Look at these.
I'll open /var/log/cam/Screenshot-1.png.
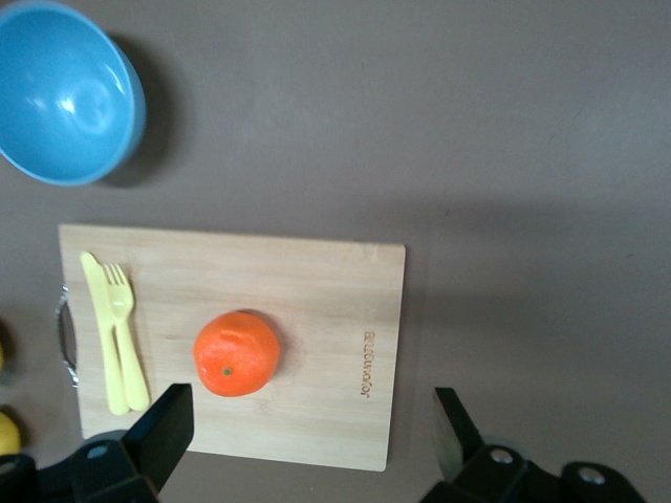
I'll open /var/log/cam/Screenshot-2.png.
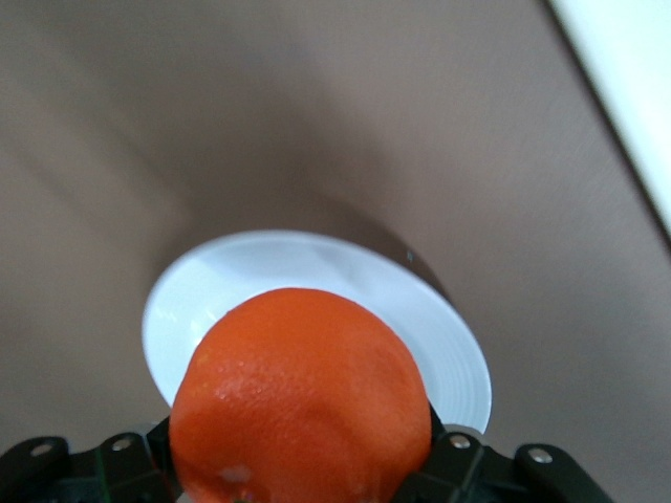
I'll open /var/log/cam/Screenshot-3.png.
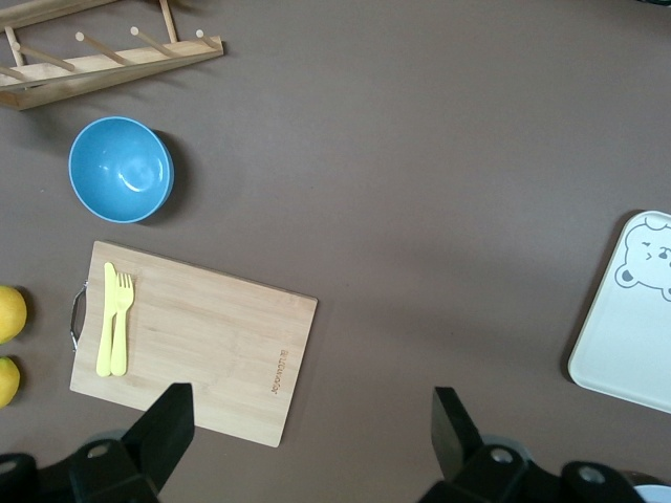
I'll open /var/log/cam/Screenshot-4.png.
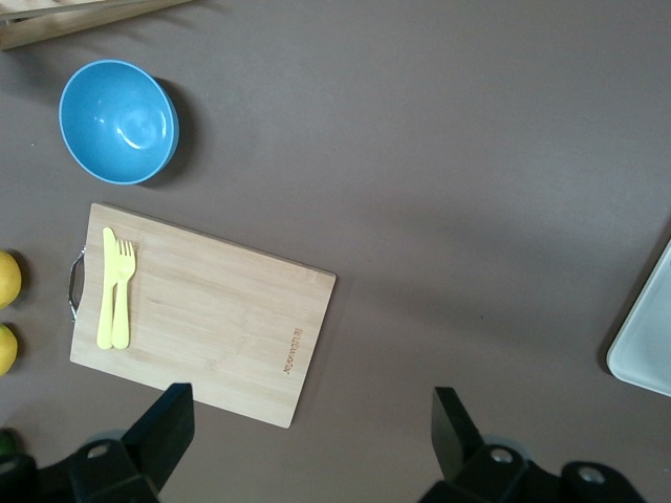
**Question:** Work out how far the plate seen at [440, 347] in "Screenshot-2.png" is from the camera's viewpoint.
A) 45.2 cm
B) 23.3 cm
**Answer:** B) 23.3 cm

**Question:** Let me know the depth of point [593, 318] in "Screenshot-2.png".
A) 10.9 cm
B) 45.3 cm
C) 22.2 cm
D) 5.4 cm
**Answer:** C) 22.2 cm

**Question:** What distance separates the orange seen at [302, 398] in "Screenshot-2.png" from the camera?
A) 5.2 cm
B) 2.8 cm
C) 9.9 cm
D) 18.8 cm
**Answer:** C) 9.9 cm

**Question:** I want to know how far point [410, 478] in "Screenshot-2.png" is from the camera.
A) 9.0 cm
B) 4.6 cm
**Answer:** A) 9.0 cm

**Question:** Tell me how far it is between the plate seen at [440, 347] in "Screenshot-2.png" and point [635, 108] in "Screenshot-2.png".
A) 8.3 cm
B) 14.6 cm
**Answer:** B) 14.6 cm

